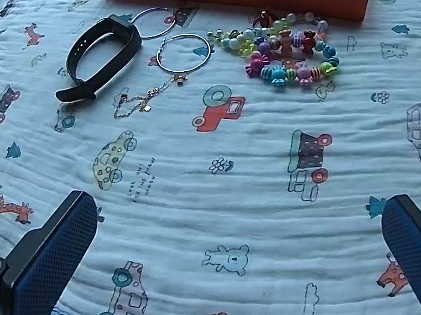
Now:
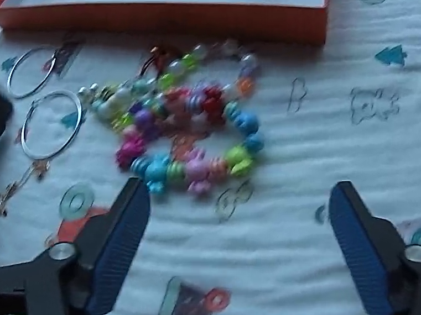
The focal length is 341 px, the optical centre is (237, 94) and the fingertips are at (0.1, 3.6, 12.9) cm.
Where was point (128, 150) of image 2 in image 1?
[257, 62]
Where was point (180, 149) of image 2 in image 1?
[289, 65]
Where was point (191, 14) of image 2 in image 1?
out of view
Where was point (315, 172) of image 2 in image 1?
[367, 78]
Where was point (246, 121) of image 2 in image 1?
[330, 49]
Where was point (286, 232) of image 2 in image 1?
[357, 105]
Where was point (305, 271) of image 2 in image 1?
[371, 123]
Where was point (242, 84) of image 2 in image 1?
[321, 35]
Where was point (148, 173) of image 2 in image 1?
[273, 74]
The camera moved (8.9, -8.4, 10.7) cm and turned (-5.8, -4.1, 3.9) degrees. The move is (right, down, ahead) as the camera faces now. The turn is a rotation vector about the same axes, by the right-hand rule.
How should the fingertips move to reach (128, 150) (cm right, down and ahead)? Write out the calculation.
Same point in image 1: (257, 62)
Lens distortion: small
Corrected for the turn = (257, 62) rotated by (5.8, 4.1, -3.9) degrees = (279, 24)
Disparity in x = 279 − 128 = 151 px
Pixels from centre = 279 − 237 = 42 px
Depth = (focal length × move right − pixels from centre × move ahead) ÷ disparity = (341 × 8.9 − 42 × 10.7) ÷ 151 = (3034.9 − 449.4) ÷ 151 = 2585.5 ÷ 151 = 17.1 cm
Right of the camera ≈ -5.7 cm
Down from the camera ≈ 2.9 cm
Offset = (right, down, depth) − fingertips = (-5.7, 2.9, 17.1) − (0.1, 3.6, 12.9) = (-5.8, -0.7, 4.2) cm
Between the fingers? no
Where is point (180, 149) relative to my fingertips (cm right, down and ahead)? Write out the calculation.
Same point in image 1: (289, 65)
Lens distortion: small
Corrected for the turn = (289, 65) rotated by (5.8, 4.1, -3.9) degrees = (312, 25)
Disparity in x = 312 − 180 = 132 px
Pixels from centre = 312 − 237 = 75 px
Depth = (focal length × move right − pixels from centre × move ahead) ÷ disparity = (341 × 8.9 − 75 × 10.7) ÷ 132 = (3034.9 − 802.5) ÷ 132 = 2232.4 ÷ 132 = 16.9 cm
Right of the camera = (x − centre x) × depth ÷ focal length = (180 − 237) × 16.9 ÷ 341 = -2.8 cm
Down from the camera = (y − centre y) × depth ÷ focal length = (149 − 94) × 16.9 ÷ 341 = 2.7 cm
Offset = (right, down, depth) − fingertips = (-2.8, 2.7, 16.9) − (0.1, 3.6, 12.9) = (-2.9, -0.9, 4.0) cm
Between the fingers? no
